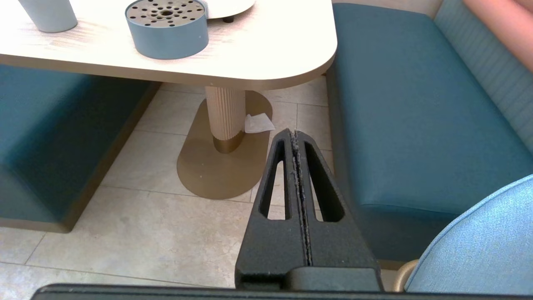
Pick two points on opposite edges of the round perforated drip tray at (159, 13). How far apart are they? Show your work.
Actual span ≈ 11.6 cm
Edge pixels: (126, 13), (204, 13)
Apparent span = 204 - 126 = 78 px
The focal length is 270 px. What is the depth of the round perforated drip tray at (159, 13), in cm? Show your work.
Depth = focal length · actual span / apparent span = 270 · 11.6 / 78 = 40.2 cm
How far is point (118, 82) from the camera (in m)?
1.05
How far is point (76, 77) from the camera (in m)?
0.85
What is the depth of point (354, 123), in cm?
78.2
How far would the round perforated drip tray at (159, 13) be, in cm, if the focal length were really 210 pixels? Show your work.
Depth = focal length · actual span / apparent span = 210 · 11.6 / 78 = 31.2 cm
